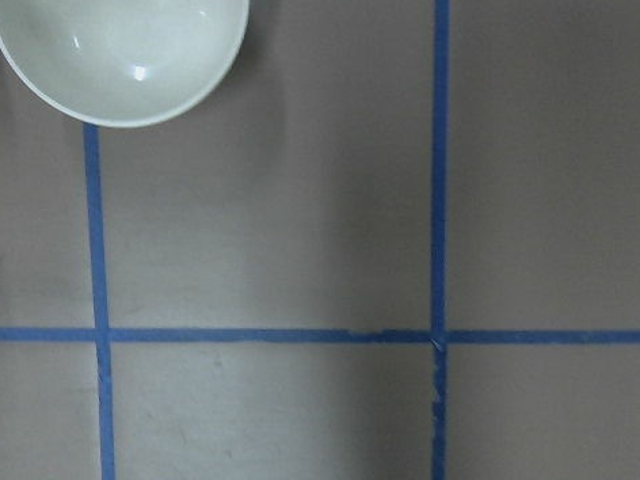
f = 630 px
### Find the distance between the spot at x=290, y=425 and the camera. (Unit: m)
0.447 metres.

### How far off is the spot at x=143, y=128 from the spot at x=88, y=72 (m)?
0.049 metres.

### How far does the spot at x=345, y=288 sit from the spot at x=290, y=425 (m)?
0.107 metres.

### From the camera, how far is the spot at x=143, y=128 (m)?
0.431 metres.

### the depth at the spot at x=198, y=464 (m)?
0.446 metres.

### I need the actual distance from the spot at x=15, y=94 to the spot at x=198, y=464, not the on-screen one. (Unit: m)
0.289 metres.

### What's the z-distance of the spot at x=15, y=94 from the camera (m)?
0.425 metres.

